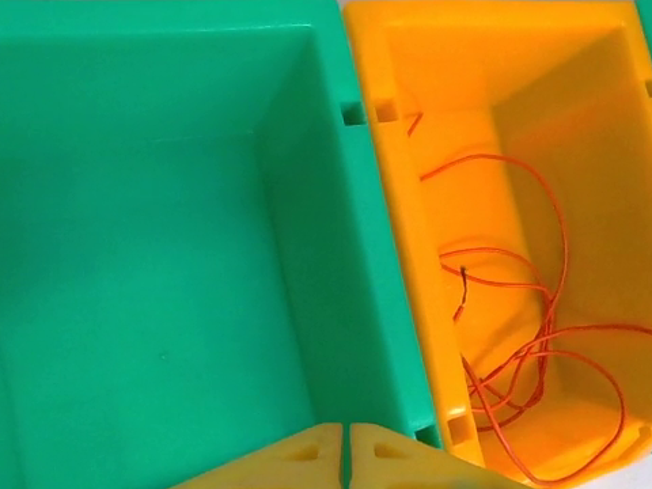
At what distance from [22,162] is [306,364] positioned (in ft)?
0.390

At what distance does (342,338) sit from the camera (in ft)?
0.532

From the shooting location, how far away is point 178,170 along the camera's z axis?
0.199 meters

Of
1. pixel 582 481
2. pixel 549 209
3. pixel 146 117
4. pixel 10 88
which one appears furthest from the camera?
pixel 549 209

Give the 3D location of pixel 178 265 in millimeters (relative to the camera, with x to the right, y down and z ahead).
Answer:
(-54, 8, 197)

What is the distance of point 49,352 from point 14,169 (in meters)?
0.061

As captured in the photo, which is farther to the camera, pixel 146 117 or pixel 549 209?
pixel 549 209

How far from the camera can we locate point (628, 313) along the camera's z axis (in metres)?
0.209

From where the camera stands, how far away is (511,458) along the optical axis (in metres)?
0.187

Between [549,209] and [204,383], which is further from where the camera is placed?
[549,209]

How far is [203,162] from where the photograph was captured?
0.666 feet

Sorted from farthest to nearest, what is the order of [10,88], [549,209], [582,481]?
[549,209], [582,481], [10,88]

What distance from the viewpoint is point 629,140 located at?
0.196m

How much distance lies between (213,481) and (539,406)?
7.87 inches

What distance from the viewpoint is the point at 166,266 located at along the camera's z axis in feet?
0.640

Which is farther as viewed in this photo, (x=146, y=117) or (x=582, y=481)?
(x=582, y=481)

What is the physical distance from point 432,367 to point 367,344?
1.9 cm

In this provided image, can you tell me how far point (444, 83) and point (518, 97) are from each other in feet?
0.157

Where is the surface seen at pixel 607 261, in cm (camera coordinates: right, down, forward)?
(11.5, 0.7, 21.5)

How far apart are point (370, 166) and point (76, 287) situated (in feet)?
0.364

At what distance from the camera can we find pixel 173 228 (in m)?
0.198

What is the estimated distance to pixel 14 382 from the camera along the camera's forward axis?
0.562 ft

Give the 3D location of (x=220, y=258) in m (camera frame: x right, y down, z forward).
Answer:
(-0.040, 0.005, 0.202)
